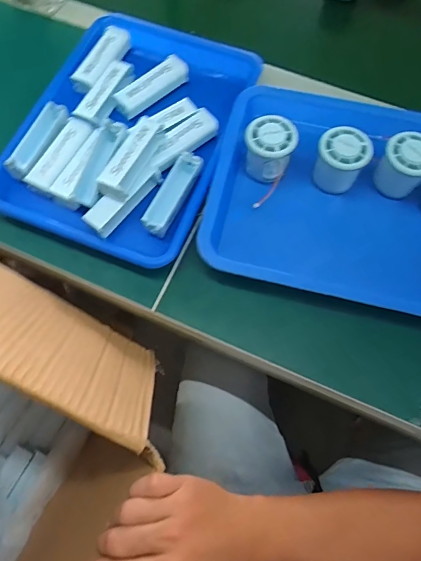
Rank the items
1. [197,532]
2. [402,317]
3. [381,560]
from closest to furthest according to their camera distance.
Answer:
[197,532], [381,560], [402,317]

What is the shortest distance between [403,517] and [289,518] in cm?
10.5

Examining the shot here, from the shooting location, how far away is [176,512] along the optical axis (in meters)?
0.33

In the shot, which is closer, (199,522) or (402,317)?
(199,522)

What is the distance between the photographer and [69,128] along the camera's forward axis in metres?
0.52

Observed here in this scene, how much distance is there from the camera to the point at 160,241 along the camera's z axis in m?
0.48

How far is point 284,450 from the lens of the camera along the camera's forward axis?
60.4 centimetres

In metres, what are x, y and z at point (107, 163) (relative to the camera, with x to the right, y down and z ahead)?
(-0.118, -0.135, 0.483)

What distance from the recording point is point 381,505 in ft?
1.31

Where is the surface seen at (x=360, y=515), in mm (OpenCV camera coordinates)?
(138, 215, 394)

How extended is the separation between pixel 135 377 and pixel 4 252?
21.2cm

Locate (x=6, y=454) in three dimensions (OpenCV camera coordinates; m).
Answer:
(-0.301, 0.256, 0.630)

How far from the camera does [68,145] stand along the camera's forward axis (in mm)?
506

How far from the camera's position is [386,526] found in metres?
0.39

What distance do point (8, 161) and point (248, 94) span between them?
0.985 feet

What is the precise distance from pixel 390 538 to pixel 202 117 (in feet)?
1.60

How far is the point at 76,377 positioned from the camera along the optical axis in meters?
0.36

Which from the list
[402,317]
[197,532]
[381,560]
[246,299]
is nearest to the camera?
[197,532]

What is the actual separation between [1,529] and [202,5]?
3.839 feet

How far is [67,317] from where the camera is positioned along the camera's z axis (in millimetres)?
450

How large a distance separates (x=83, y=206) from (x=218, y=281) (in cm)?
18.0

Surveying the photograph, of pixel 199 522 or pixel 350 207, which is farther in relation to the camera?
pixel 350 207

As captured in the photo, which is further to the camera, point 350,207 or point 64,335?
point 350,207
